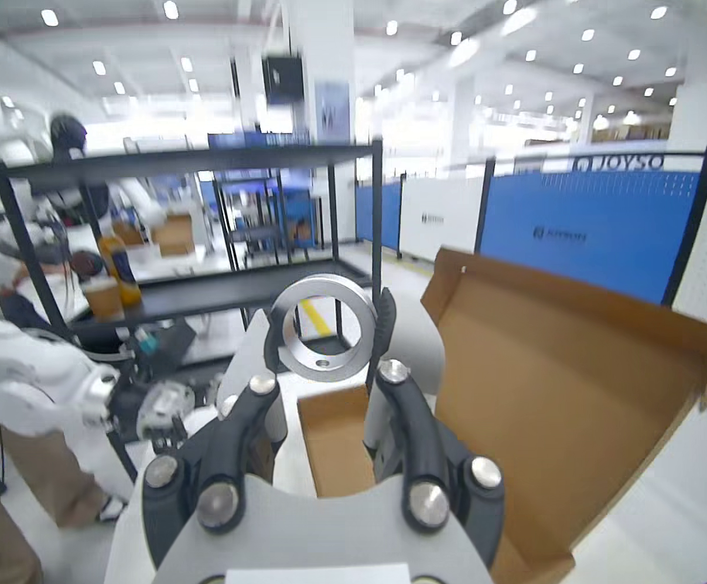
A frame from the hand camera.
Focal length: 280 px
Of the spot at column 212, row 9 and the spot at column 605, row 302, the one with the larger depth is the spot at column 212, row 9.
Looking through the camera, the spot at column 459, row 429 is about 15.5 inches away.
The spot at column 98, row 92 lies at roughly 157.3 inches from the camera.
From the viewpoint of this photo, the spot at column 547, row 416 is 11.5 inches away.
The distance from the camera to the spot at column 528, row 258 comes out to 95.3 inches.
